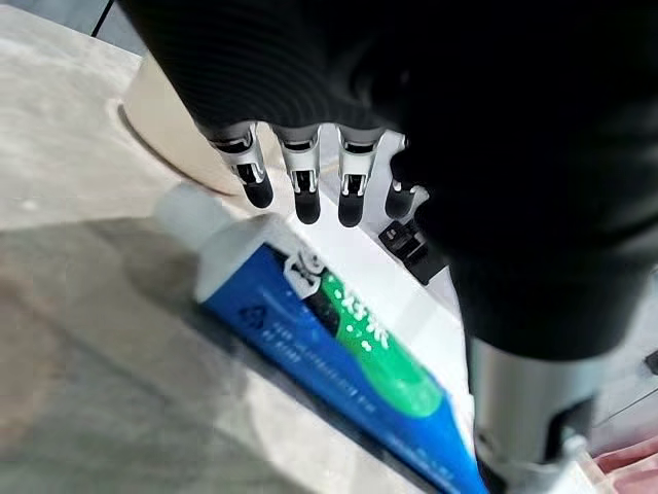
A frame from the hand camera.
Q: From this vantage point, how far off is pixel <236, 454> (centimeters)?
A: about 10.0 cm
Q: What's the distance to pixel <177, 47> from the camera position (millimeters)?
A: about 63 mm
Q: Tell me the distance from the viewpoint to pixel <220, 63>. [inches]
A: about 2.5 in
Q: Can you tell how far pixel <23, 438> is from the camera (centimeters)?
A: about 6.7 cm
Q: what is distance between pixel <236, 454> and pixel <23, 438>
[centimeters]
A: about 5.3 cm
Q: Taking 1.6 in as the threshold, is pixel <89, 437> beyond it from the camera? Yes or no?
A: yes
